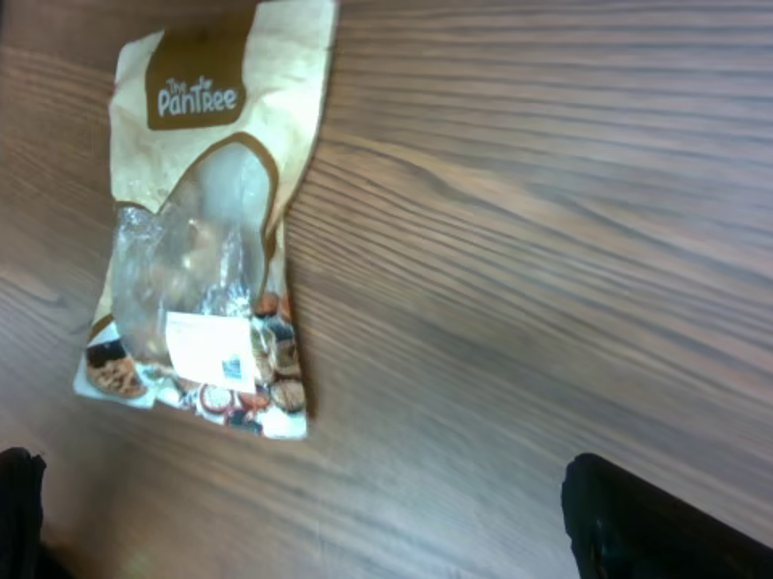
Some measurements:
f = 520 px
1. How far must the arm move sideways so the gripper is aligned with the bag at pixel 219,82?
5.2 centimeters left
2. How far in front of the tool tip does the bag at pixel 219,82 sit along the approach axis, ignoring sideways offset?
Roughly 22.5 centimeters
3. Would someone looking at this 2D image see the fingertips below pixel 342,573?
No
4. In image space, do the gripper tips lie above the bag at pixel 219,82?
No
